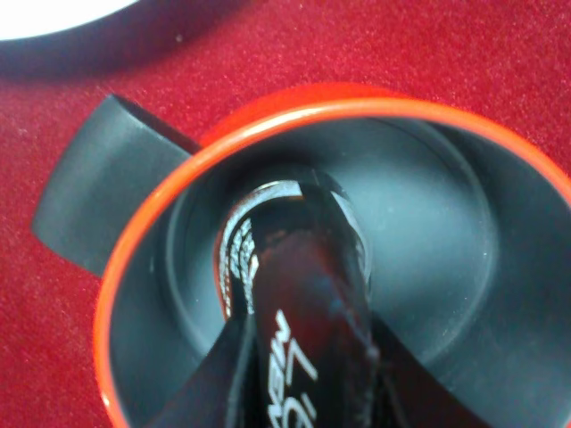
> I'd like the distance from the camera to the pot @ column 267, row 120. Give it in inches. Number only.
5.1
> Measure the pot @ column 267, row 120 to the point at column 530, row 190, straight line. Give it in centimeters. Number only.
8.4
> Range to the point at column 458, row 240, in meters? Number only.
0.216
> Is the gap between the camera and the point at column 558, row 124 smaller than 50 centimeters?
yep
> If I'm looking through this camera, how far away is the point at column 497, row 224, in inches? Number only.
8.2
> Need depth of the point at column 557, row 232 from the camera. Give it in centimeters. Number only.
16.2
